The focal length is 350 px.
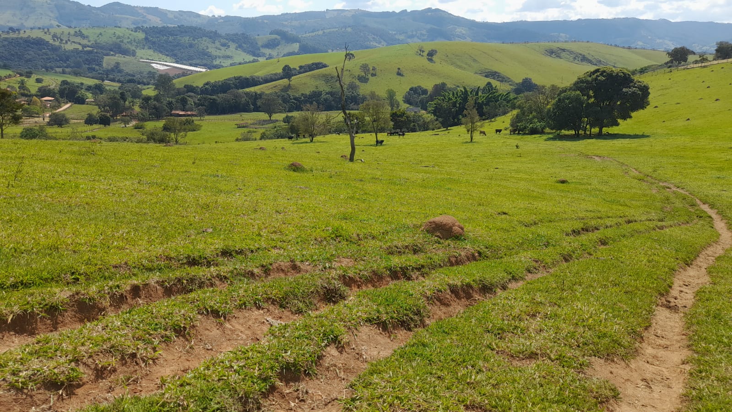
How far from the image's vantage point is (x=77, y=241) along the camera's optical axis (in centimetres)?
1123

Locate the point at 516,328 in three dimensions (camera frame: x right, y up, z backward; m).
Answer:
(4.61, -3.75, -10.70)

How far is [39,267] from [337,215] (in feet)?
39.2

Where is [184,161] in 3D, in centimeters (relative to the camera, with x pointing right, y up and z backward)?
(-1590, 393, -3069)

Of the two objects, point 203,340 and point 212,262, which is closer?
point 203,340

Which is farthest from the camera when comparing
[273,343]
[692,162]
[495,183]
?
[692,162]

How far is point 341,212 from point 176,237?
8556 mm

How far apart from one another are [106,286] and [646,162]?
6795cm

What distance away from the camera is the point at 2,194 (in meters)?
14.6

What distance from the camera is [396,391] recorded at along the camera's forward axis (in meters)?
7.74

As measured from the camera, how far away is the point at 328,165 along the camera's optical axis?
39.0 m

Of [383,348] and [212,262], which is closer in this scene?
[383,348]

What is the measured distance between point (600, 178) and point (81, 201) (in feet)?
166

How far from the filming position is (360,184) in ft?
97.0

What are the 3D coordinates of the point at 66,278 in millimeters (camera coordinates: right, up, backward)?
(-8115, -1957, -9469)

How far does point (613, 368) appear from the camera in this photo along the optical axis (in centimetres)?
945

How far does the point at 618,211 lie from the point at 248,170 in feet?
99.2

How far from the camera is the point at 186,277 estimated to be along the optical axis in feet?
35.4

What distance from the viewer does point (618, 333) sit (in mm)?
10609

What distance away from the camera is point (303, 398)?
760 centimetres

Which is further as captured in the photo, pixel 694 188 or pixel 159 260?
pixel 694 188

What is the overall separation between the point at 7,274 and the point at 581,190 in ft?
137

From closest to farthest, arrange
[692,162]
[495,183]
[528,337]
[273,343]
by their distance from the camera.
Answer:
1. [273,343]
2. [528,337]
3. [495,183]
4. [692,162]
